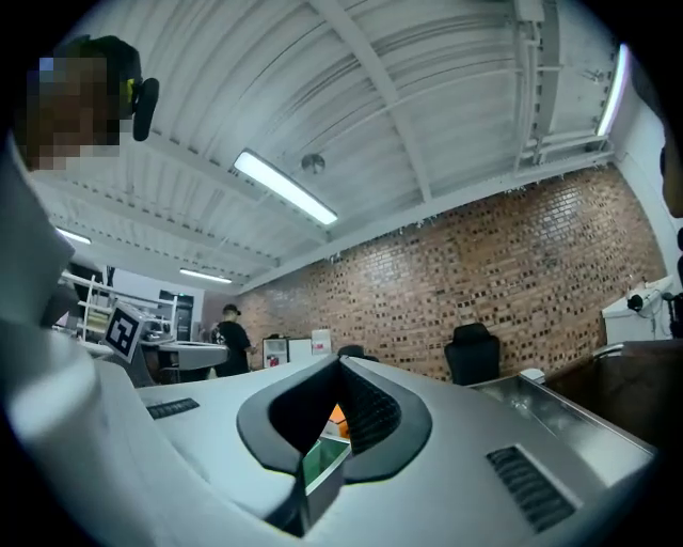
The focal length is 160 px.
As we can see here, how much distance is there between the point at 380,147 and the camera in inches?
71.67

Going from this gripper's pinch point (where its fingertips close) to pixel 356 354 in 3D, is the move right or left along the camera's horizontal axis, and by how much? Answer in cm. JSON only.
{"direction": "right", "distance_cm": 28.7}

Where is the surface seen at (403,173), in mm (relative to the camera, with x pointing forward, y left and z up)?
(2200, -1134, 1676)

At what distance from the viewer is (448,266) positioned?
1.994 m

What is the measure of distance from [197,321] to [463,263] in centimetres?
830.2

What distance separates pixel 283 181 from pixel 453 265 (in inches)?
95.58

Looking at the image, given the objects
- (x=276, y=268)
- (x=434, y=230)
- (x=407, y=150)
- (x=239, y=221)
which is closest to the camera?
(x=407, y=150)

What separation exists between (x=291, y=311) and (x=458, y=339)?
343.9cm

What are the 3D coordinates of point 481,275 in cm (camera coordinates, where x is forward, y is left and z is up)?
(169.0, -196.5, 3.9)

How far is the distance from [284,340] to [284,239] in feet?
7.813

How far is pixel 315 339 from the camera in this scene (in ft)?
9.077

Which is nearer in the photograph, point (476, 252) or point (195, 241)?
point (476, 252)

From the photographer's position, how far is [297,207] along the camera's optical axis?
291.5 cm

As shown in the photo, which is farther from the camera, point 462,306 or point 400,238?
point 400,238

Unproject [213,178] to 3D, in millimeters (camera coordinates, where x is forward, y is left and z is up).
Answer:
(1736, 1660, 1383)

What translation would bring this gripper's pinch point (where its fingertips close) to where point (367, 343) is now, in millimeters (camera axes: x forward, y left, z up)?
(2382, -569, -1013)

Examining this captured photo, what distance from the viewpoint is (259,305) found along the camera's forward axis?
506.9 cm

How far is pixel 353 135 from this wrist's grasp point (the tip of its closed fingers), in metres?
2.455

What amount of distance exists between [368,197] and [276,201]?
165.5 centimetres

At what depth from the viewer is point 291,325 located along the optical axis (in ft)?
12.468

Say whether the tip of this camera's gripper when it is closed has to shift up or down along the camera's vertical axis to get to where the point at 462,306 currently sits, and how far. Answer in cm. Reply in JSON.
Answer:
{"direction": "down", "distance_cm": 31.5}

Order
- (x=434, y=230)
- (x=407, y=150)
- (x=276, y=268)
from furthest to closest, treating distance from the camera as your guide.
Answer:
(x=276, y=268) → (x=434, y=230) → (x=407, y=150)

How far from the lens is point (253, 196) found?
2258 mm

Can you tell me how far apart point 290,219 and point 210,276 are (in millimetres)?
4137

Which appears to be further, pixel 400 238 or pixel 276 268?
pixel 276 268

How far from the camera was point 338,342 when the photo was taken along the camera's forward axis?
9.350 ft

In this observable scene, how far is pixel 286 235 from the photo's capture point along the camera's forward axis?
12.266 ft
